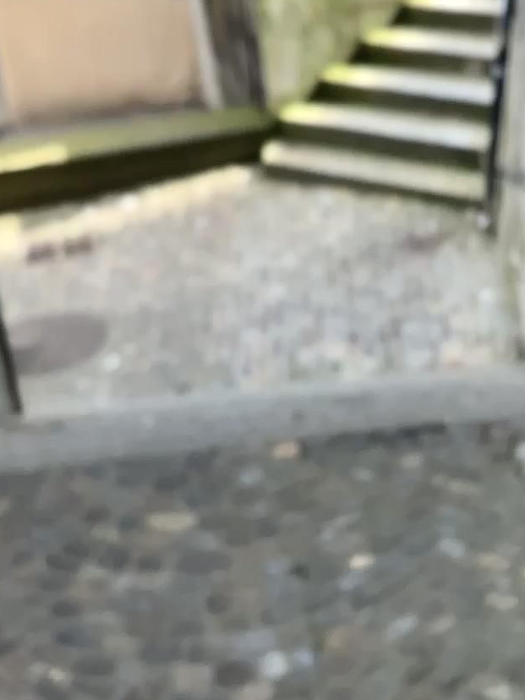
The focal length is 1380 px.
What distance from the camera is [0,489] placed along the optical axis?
4068 millimetres

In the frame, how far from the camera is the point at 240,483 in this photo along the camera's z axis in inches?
155

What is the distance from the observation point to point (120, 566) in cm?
369

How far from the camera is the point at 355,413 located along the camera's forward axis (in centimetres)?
418

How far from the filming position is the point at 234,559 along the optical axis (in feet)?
12.0

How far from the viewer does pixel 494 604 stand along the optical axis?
3.37 meters
